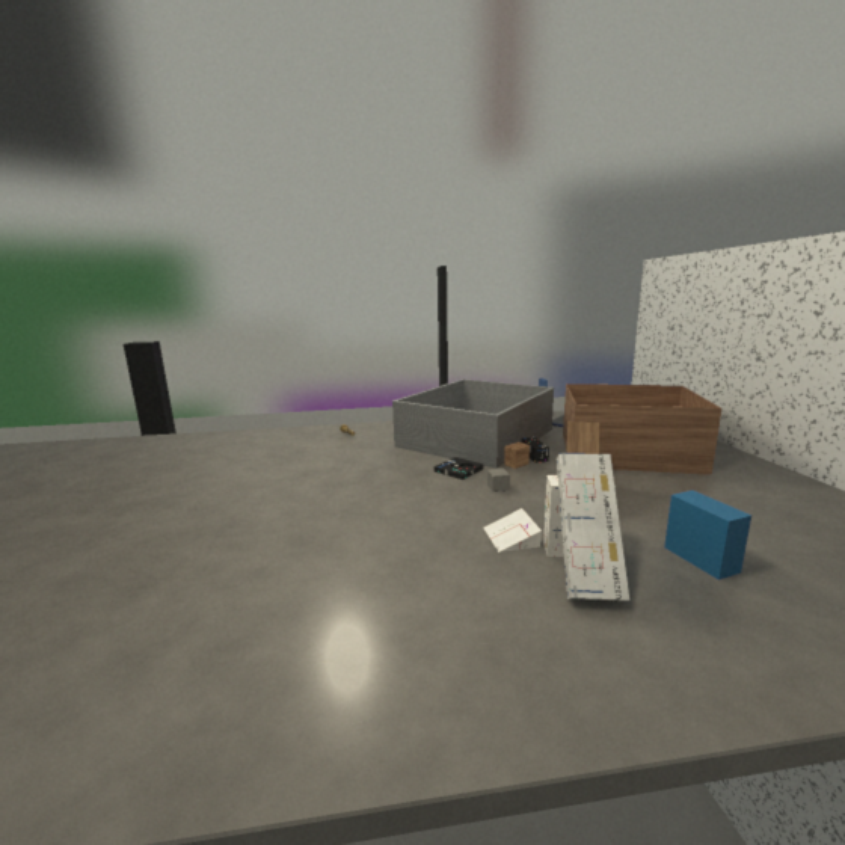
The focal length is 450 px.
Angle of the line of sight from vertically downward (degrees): 75
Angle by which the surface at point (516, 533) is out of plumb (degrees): 68
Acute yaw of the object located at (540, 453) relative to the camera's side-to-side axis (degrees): 81
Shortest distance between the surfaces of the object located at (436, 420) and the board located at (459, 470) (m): 0.011
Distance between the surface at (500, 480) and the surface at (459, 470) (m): 0.108
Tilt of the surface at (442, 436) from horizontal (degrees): 90
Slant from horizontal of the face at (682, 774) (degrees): 90
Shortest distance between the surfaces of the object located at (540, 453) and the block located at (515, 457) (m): 0.016
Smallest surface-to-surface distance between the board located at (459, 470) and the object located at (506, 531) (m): 0.190
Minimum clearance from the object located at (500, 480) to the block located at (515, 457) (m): 0.082
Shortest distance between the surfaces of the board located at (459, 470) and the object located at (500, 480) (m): 0.052
